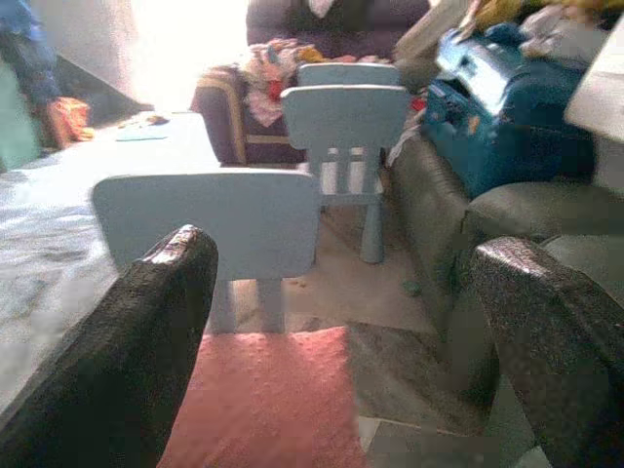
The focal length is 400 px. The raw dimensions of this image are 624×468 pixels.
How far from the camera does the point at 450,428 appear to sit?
0.942m

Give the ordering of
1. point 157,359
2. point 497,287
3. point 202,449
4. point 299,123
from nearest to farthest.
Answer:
point 157,359 < point 497,287 < point 202,449 < point 299,123

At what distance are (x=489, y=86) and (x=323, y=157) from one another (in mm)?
542

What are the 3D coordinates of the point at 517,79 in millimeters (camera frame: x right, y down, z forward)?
(409, -291, 793)

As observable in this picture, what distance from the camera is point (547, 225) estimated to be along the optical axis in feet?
2.076

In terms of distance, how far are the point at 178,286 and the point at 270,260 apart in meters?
0.620

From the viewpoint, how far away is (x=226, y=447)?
0.552 m

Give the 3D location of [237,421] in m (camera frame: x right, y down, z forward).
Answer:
(-0.108, 0.283, 0.567)

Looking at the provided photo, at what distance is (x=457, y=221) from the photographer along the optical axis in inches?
34.73

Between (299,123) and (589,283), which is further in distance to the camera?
(299,123)

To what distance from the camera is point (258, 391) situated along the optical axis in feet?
1.974

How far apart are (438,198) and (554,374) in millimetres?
1003

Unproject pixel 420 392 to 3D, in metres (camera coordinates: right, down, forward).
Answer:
(0.282, 0.436, 1.029)

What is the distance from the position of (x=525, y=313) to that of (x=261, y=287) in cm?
65.7

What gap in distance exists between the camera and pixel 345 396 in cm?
61.5

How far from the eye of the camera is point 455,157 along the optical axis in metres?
1.043

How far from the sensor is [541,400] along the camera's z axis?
0.077m

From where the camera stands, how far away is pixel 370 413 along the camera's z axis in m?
0.977

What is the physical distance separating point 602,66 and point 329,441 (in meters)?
0.765

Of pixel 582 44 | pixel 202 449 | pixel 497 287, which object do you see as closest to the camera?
pixel 497 287

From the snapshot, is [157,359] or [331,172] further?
[331,172]

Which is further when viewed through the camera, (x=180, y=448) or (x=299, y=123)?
(x=299, y=123)

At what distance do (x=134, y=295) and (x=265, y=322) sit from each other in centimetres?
69.2
